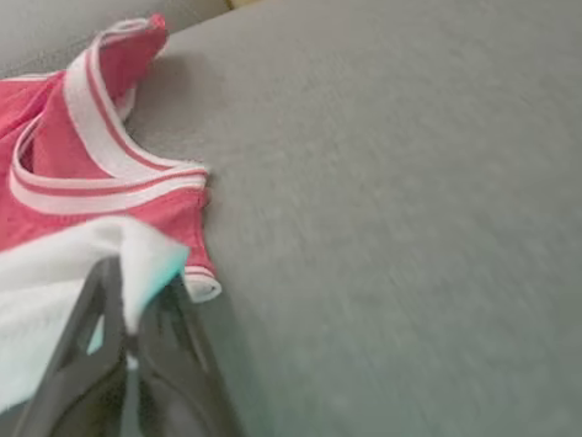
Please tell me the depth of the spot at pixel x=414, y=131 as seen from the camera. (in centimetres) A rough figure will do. 27
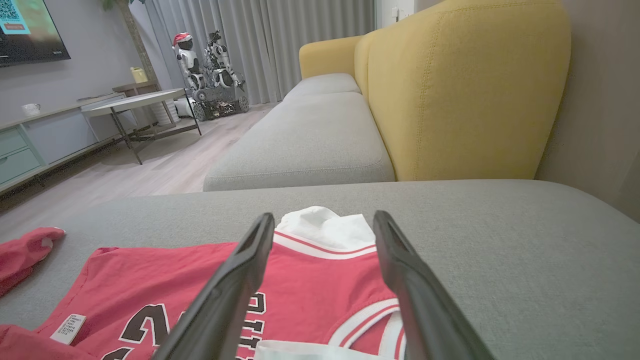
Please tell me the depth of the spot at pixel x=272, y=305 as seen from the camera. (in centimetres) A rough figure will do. 26
